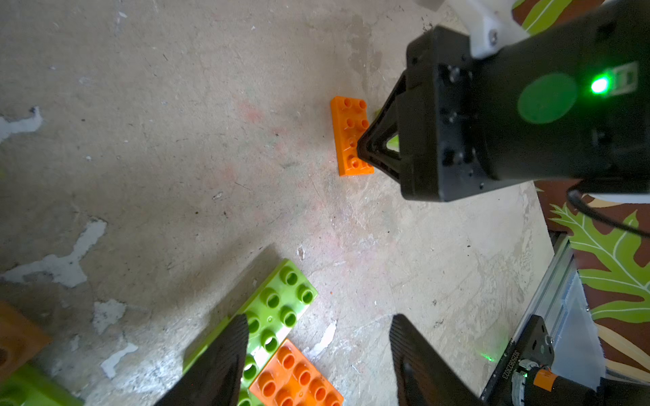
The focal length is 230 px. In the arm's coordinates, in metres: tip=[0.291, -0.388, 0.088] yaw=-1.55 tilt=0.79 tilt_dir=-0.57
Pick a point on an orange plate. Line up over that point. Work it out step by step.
Orange plate: pixel (350, 123)
Where the gripper would land: (281, 299)
Gap right in the picture ~ 0.062 m
Gap up in the picture ~ 0.127 m
Picture right, in the arm's axes = (cos(yaw), sin(yaw)) = (cos(-1.55), sin(-1.55)) = (0.021, -1.000)
Picture up, in the arm's axes = (-sin(yaw), cos(yaw)) = (1.000, 0.021)
Move = gap right * picture right + gap up * picture up = 0.062 * (0.021, -1.000) + 0.127 * (1.000, 0.021) = (0.128, -0.059) m
New position = tip + move = (0.291, -0.388) + (0.128, -0.059) = (0.419, -0.447) m
Length of the move = sqrt(0.128**2 + (-0.059)**2) = 0.141 m
Lined up already (within 0.02 m)? 0.141 >= 0.02, so no
